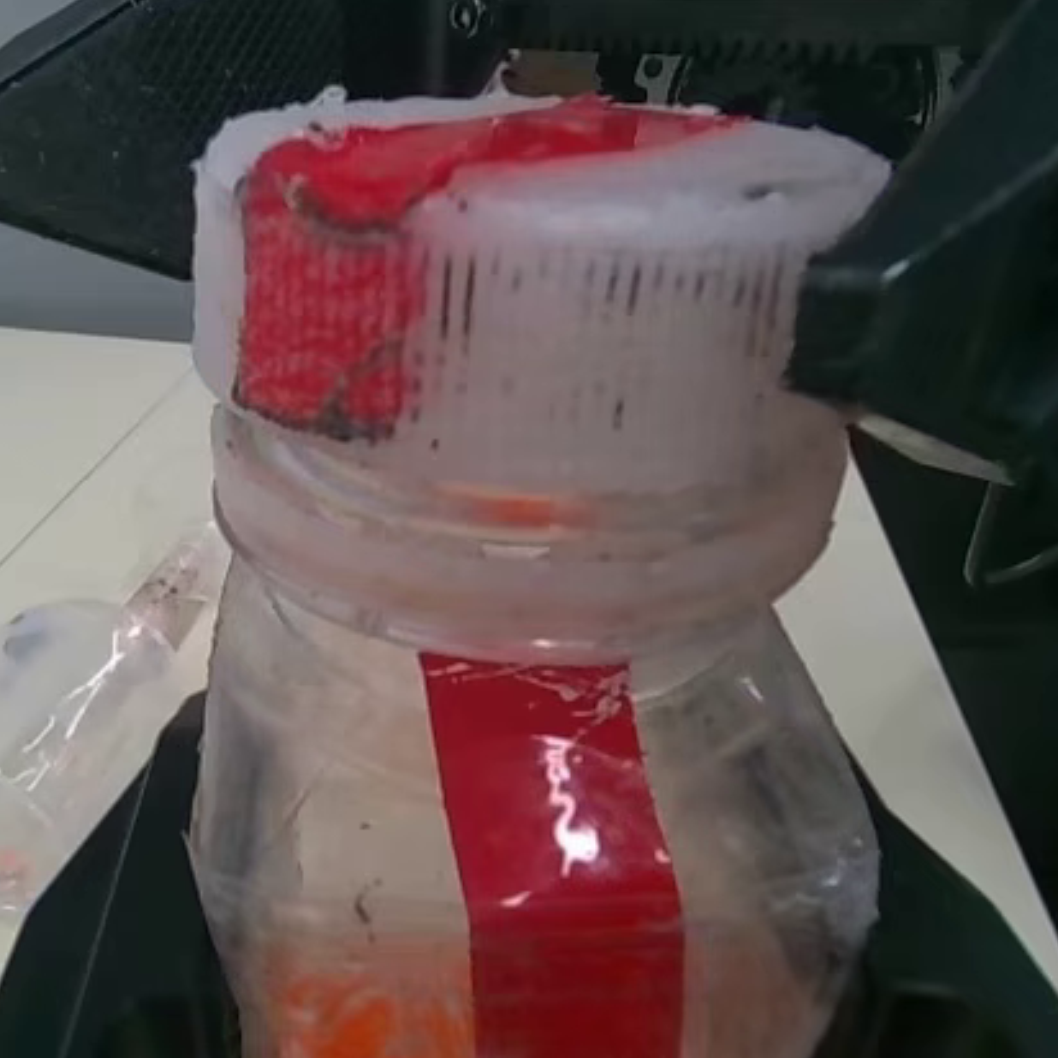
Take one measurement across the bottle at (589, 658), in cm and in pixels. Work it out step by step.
True span ≈ 3.8 cm
Opposite edges: (215, 657), (798, 660)
Span in the image = √((798 - 215)² + (660 - 657)²) = 583 px
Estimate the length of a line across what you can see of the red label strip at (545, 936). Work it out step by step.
True span ≈ 1.1 cm
Opposite edges: (471, 945), (678, 921)
Span in the image = √((678 - 471)² + (945 - 921)²) = 208 px
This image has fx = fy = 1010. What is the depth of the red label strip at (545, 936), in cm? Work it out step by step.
Distance = focal length · true span / span in the image = 1010 · 1.1 / 208 = 5.3 cm
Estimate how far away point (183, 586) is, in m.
0.41
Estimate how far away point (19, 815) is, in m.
0.30
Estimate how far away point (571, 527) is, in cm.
5.5
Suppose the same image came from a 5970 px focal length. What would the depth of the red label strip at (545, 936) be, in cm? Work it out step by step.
Distance = focal length · true span / span in the image = 5970 · 1.1 / 208 = 31.6 cm
